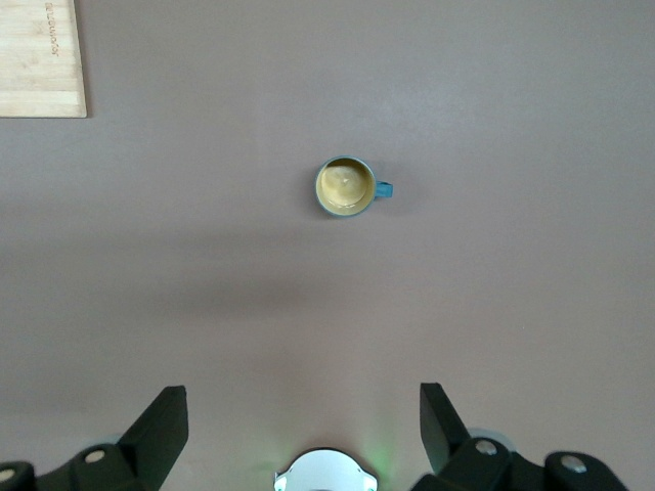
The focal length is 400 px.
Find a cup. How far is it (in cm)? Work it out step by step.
Location: (346, 184)
Opposite edges: (318, 201), (372, 171)
Apparent span = sqrt((372 - 318)^2 + (201 - 171)^2) = 62 px
True span: about 9.1 cm
Distance from the camera = focal length * true span / apparent span = 400 * 9.1 / 62 = 58.7 cm
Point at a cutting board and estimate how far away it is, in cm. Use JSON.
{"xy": [42, 86], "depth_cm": 59.3}
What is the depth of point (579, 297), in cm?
63.6
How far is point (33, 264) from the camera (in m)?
0.656
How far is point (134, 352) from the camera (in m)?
0.685
